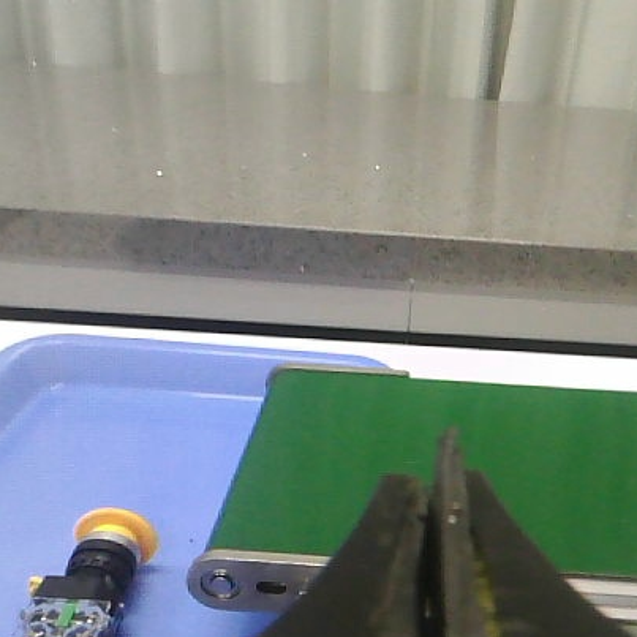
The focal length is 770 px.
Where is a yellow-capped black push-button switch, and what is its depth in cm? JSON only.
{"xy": [78, 599], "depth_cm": 33.1}
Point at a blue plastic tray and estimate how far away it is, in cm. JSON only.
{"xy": [18, 444], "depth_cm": 47.0}
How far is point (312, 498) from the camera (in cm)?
34.7
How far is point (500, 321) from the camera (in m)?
0.620
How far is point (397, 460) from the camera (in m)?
0.377
